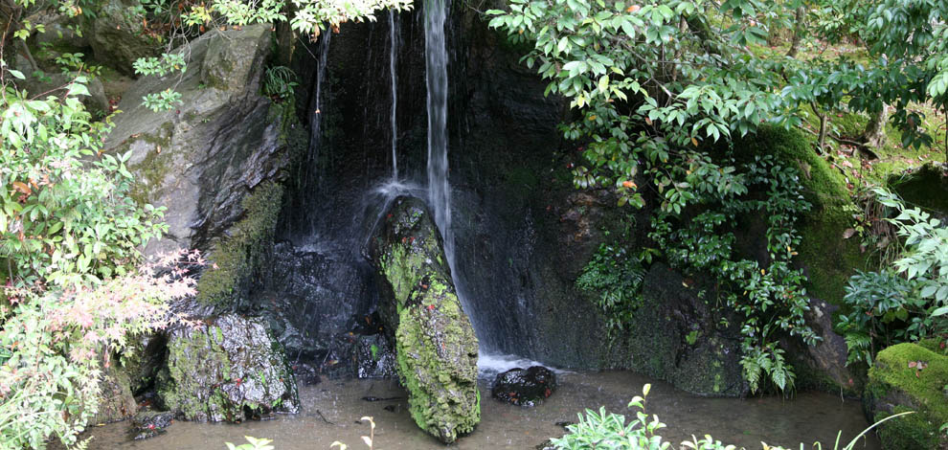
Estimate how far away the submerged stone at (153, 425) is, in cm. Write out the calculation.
Endpoints: (133, 424), (174, 418)
Physical size ≈ 34.9 cm
Apparent size = √((174 − 133)² + (424 − 418)²) = 41 px
Focal length ≈ 630 px
Depth = focal length × physical size ÷ apparent size = 630 × 34.9 ÷ 41 = 536.3 cm
